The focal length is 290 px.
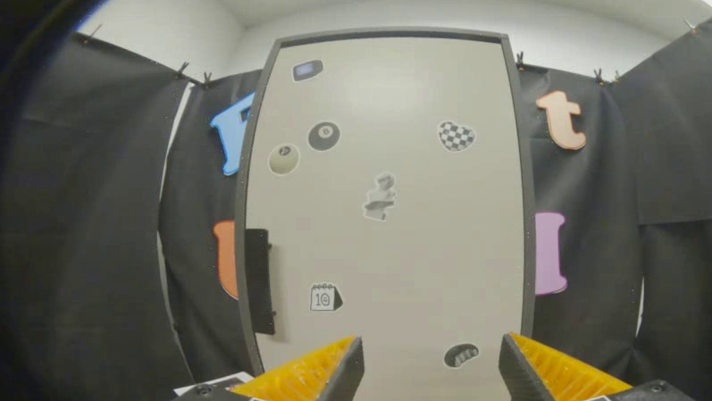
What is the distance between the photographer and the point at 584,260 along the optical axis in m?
0.708

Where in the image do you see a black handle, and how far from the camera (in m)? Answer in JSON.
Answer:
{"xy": [259, 281], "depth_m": 0.323}

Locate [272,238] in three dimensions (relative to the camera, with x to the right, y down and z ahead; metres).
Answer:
(-0.106, 0.050, 0.354)

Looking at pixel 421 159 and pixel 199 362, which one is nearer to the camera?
pixel 421 159

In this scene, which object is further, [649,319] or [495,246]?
[649,319]

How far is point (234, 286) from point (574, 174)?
120.3 cm

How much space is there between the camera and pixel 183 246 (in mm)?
932

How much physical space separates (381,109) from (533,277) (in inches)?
12.16

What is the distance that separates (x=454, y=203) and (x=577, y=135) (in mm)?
827

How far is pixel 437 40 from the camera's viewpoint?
0.374 metres

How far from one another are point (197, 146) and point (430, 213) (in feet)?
3.399

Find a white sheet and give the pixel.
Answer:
(179, 391)

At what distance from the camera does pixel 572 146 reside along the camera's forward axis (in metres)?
0.778

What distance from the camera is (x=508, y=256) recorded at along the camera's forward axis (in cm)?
30.4

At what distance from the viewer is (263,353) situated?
335 millimetres

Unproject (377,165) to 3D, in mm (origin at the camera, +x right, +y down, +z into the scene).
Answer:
(24, -48, 348)

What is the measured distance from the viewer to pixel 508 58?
1.146 feet

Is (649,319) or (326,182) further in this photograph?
(649,319)

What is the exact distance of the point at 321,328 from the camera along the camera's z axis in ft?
1.081
